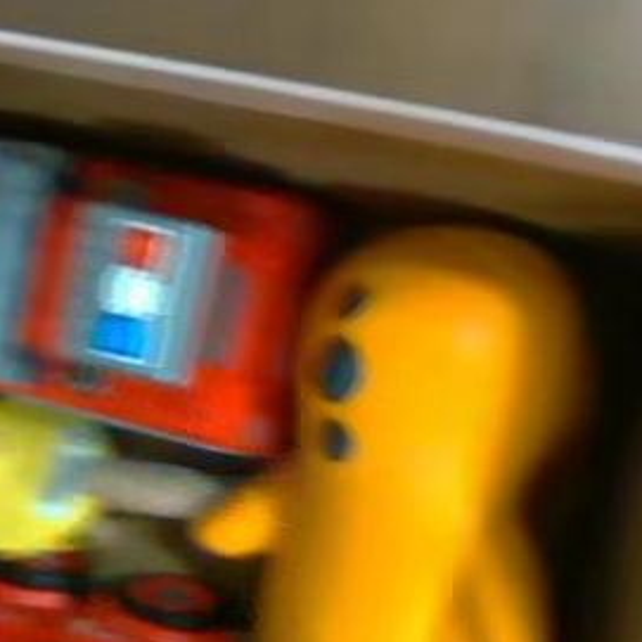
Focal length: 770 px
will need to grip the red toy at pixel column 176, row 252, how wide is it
6 centimetres

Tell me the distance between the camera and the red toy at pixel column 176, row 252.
16 centimetres

